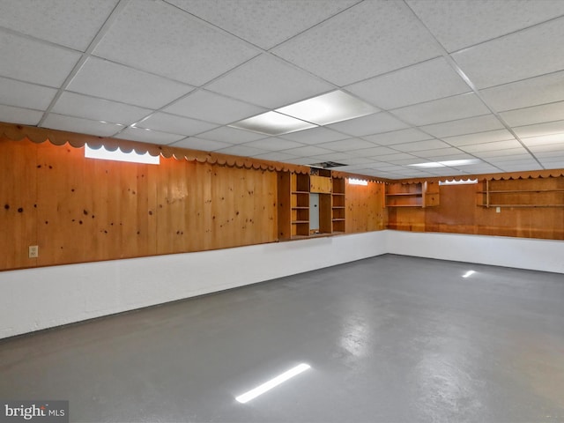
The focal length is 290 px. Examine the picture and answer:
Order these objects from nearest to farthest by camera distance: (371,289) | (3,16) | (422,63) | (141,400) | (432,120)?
(3,16)
(422,63)
(141,400)
(432,120)
(371,289)

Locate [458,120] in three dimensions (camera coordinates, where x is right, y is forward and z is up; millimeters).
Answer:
(1616, 2668, 834)

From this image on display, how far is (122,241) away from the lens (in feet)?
12.3

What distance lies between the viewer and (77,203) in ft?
11.2

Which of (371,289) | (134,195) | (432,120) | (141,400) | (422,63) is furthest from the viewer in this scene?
(371,289)

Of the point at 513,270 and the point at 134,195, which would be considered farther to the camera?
the point at 513,270

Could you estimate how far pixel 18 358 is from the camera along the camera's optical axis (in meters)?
2.57

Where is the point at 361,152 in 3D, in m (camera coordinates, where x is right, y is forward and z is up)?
(1.17, 4.27, 0.87)

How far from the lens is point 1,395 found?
6.75 feet

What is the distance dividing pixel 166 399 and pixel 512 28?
114 inches

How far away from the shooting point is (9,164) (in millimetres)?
2992

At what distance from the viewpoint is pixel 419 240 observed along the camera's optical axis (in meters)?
7.95

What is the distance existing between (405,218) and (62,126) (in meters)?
8.32

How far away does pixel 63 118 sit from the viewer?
2631mm

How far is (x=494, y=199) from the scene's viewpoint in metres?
7.16

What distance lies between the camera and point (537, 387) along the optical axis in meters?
2.15

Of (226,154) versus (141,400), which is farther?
(226,154)

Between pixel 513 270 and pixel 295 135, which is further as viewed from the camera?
pixel 513 270

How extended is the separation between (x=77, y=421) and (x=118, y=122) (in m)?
2.36

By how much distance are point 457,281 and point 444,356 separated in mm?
3230

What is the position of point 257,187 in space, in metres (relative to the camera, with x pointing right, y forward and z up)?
(-0.44, 5.25, 0.44)

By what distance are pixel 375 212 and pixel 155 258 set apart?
6.32 metres

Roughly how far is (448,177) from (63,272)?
7.92 meters
